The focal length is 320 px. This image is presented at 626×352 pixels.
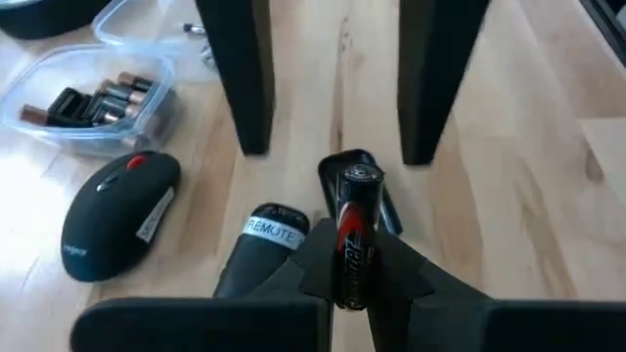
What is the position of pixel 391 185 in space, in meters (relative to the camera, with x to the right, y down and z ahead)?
(0.057, 0.005, 0.234)

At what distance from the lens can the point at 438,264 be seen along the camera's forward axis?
0.201 m

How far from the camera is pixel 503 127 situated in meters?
0.247

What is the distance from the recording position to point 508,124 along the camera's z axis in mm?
248

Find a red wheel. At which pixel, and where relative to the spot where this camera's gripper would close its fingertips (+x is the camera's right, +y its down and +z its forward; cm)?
(136, 162), offset (-14.5, -3.1, 12.8)

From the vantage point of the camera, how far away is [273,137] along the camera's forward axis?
0.891 feet

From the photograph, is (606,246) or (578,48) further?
(578,48)

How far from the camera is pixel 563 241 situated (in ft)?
0.652

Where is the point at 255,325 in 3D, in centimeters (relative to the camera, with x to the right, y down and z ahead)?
(-0.7, 1.6, 3.5)

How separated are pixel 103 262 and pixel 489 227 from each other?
0.257 meters

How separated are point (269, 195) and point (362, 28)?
0.209m

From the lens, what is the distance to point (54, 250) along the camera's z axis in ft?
0.792

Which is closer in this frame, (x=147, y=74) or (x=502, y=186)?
(x=502, y=186)

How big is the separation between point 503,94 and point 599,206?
11.0 centimetres

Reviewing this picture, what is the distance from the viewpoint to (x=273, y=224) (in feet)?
0.672

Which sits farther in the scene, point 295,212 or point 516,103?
point 516,103

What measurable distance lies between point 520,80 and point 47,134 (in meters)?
0.393

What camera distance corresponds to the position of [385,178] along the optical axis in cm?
23.8
